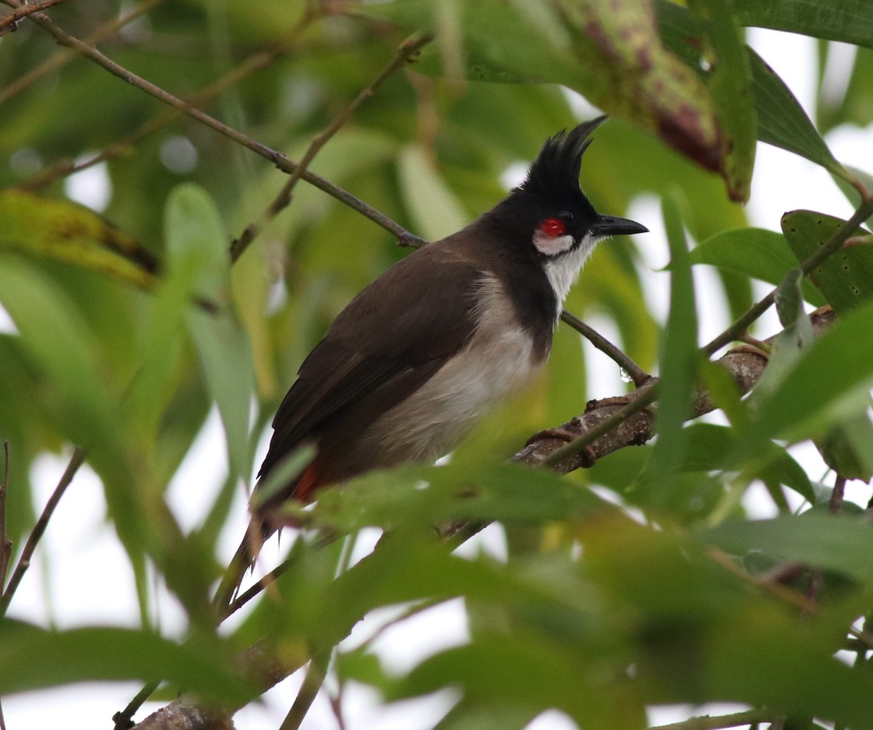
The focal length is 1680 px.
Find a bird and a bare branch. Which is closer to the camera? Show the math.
Bird: pixel (440, 336), depth ≈ 56.6 cm
Bare branch: pixel (642, 416), depth ≈ 47.3 cm
Comparison: 47.3 < 56.6
Closer to the camera: bare branch
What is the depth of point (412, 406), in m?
0.56
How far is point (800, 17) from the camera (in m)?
0.36
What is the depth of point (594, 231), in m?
0.60
